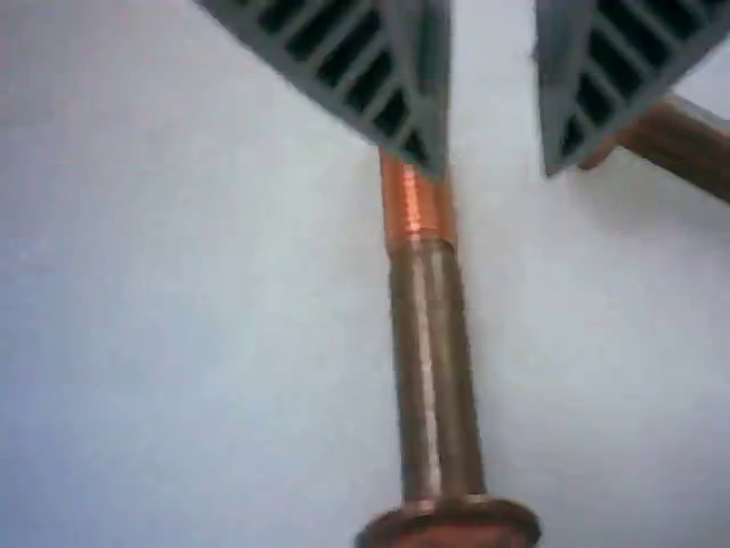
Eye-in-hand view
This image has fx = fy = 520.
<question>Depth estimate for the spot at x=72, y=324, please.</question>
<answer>~7.0 in.</answer>
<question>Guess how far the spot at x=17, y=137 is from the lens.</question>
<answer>~5.7 in.</answer>
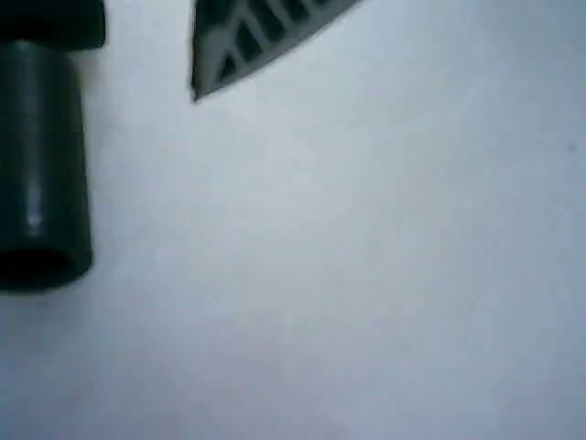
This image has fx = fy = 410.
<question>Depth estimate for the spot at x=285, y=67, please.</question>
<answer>~6.3 in.</answer>
